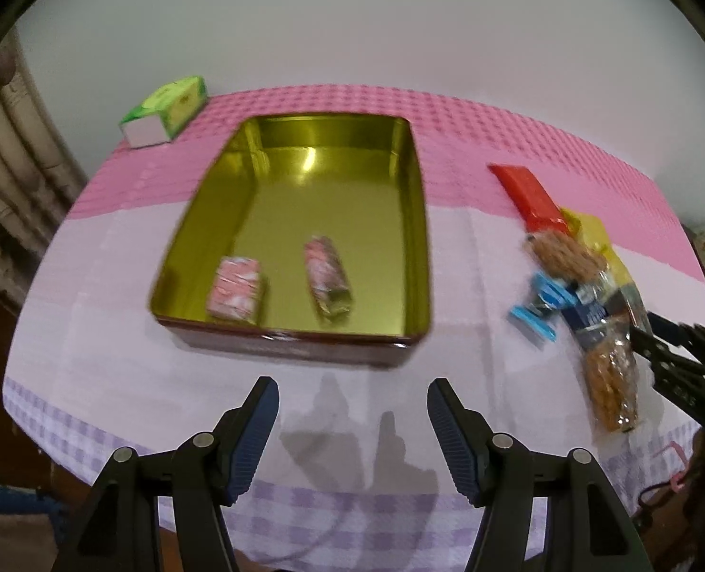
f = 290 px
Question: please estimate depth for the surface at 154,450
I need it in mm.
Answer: About 151 millimetres.

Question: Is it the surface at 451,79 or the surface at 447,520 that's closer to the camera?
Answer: The surface at 447,520.

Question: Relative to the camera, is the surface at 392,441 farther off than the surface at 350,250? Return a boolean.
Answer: False

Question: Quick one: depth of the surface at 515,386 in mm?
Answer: About 180 millimetres.

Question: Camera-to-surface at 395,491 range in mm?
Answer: About 147 millimetres.

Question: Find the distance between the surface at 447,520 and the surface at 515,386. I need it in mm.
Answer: About 106 millimetres.

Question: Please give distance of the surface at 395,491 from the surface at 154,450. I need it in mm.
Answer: About 172 millimetres.

